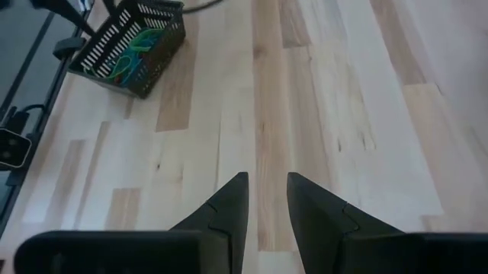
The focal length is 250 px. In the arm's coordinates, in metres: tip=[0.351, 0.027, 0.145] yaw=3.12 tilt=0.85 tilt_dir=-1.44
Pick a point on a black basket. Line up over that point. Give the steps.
Black basket: at (139, 14)
Going straight down, the gripper lands at: (282, 228)
Offset right in the picture ≈ -0.206 m
Offset up in the picture ≈ 0.325 m
Picture right, in the arm's axes = (cos(yaw), sin(yaw)) = (cos(3.12), sin(3.12)) = (-1.000, 0.022)
Picture up, in the arm's axes = (-sin(yaw), cos(yaw)) = (-0.022, -1.000)
Move = offset right · picture right + offset up · picture up = -0.206 · (-1.000, 0.022) + 0.325 · (-0.022, -1.000) = (0.199, -0.330) m
Target = tip + move = (0.351, 0.027) + (0.199, -0.330) = (0.550, -0.303) m
Length of the move = √(0.199² + (-0.330)²) = 0.385 m
Lined up before the move (within 0.02 m)? 0.385 ≥ 0.02, so no
